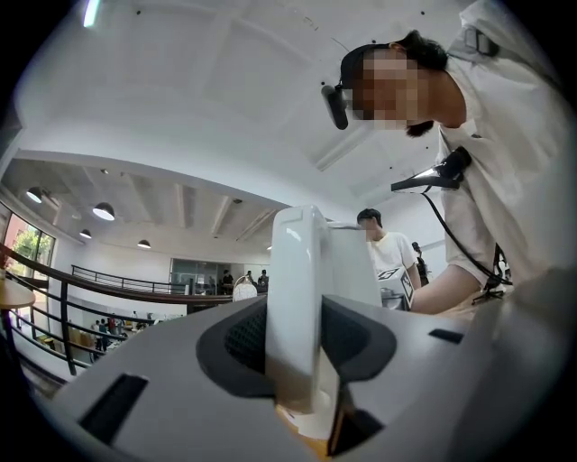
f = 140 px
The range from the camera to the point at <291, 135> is 2.4 m.
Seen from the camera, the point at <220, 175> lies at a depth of 1.4 m.
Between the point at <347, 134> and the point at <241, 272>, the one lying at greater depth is the point at <241, 272>.
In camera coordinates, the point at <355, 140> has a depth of 2.2 m.
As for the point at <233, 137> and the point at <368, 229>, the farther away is the point at <233, 137>.
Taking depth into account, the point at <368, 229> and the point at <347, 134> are 2.3 m apart.
